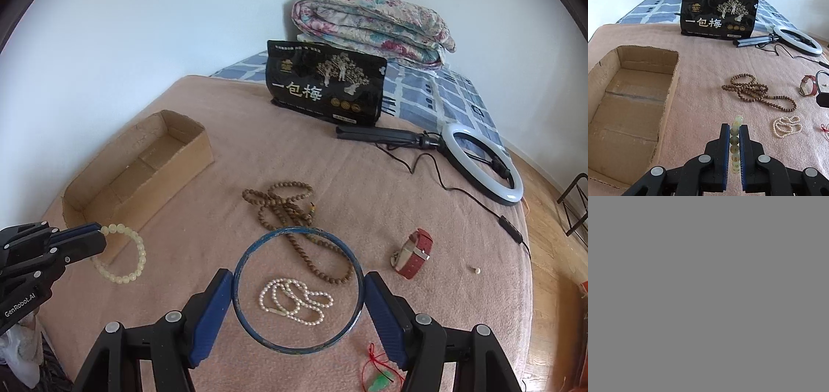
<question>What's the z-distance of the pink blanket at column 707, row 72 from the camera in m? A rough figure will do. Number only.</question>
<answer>0.36</answer>
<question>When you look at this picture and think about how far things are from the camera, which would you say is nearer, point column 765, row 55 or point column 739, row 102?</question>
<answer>point column 739, row 102</answer>
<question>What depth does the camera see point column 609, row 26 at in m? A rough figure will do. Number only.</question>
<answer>0.45</answer>
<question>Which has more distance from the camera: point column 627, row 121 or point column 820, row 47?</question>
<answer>point column 820, row 47</answer>
